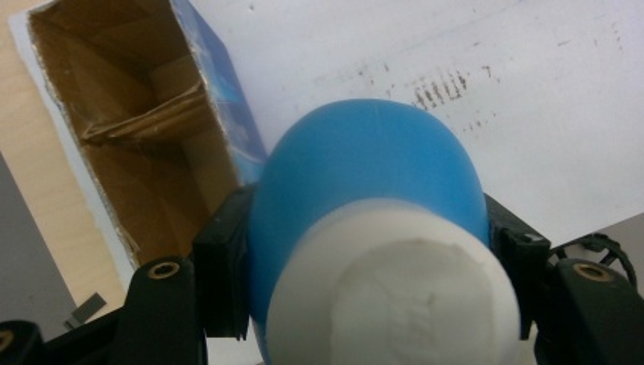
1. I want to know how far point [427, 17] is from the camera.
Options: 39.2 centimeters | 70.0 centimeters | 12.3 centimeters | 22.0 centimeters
39.2 centimeters
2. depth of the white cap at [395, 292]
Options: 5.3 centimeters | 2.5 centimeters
5.3 centimeters
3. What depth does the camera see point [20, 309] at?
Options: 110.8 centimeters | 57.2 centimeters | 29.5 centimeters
110.8 centimeters
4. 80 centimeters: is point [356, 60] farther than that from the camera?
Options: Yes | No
No
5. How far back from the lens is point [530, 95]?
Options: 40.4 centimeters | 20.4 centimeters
40.4 centimeters
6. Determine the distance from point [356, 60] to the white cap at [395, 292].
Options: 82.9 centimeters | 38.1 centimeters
38.1 centimeters
